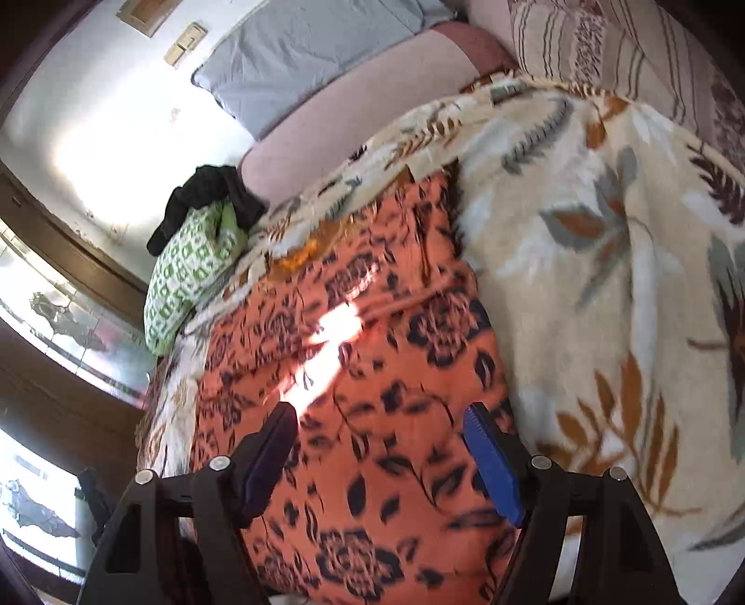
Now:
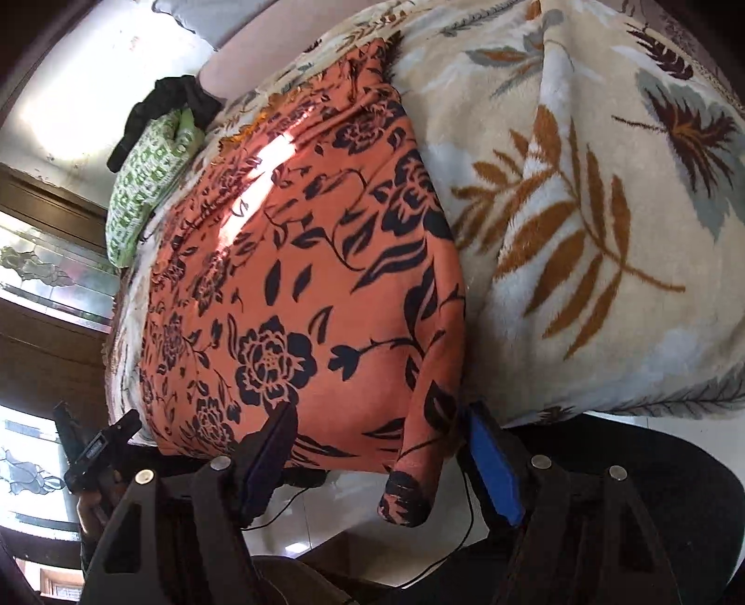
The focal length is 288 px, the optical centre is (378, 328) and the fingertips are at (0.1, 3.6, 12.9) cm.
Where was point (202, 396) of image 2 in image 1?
[273, 555]
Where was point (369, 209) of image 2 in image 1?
[457, 454]
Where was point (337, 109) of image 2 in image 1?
[410, 290]
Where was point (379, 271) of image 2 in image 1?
[467, 525]
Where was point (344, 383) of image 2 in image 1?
[428, 592]
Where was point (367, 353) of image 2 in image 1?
[450, 578]
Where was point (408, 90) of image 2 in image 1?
[483, 269]
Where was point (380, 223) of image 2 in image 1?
[470, 477]
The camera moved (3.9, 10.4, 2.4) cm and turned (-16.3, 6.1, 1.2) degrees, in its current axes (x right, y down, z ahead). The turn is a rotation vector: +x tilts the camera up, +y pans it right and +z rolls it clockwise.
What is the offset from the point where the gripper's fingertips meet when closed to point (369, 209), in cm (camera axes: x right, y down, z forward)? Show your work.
Match in image 1: (457, 454)
Lens distortion: too large to triangulate
Estimated depth ≈ 16.6 cm
Right of the camera ≈ -0.5 cm
Down from the camera ≈ -7.3 cm
From the fingertips = (right, down, depth) − fingertips = (-0.5, -7.3, 16.6) − (0.1, 3.6, 12.9) = (-0.6, -10.9, 3.7) cm
Between the fingers? no
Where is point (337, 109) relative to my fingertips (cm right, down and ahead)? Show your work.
Match in image 1: (410, 290)
Lens distortion: too large to triangulate
Estimated depth ≈ 21.5 cm
Right of the camera ≈ -3.9 cm
Down from the camera ≈ -21.0 cm
From the fingertips = (right, down, depth) − fingertips = (-3.9, -21.0, 21.5) − (0.1, 3.6, 12.9) = (-4.0, -24.6, 8.6) cm
Between the fingers? no
